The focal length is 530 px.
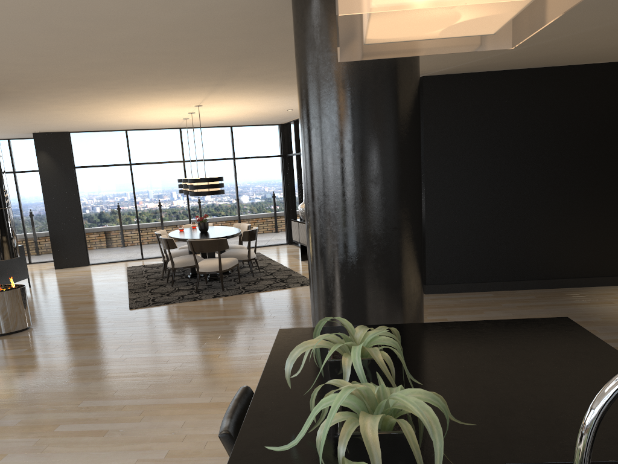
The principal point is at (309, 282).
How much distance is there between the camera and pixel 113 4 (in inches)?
124

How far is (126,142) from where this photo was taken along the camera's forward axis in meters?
11.1

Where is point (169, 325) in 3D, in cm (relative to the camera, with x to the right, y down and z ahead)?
(-165, 51, 632)

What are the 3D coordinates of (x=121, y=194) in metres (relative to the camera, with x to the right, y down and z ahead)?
(-3.98, -1.88, 11.27)

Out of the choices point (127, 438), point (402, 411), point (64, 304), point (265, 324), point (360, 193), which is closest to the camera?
point (402, 411)

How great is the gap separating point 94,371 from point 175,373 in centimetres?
82

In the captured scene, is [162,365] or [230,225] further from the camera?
[230,225]

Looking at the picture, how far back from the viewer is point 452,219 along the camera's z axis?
684 cm

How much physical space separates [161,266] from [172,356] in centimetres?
553

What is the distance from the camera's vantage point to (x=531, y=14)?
1.47 m

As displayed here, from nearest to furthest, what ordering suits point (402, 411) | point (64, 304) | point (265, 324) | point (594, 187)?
point (402, 411) → point (265, 324) → point (594, 187) → point (64, 304)

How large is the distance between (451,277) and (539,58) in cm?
272

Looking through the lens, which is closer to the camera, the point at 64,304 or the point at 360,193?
the point at 360,193

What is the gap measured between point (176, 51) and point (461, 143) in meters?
3.73

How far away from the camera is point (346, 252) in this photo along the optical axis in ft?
10.2

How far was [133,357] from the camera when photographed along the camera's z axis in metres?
5.28

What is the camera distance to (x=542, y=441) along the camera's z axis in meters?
1.24

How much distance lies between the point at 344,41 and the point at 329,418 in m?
1.22

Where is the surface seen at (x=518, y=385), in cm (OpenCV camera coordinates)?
(61, 30, 155)

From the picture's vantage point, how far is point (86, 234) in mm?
11203

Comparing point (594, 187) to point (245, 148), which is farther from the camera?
point (245, 148)

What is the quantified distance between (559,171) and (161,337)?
205 inches

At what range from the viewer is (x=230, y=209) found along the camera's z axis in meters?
12.0
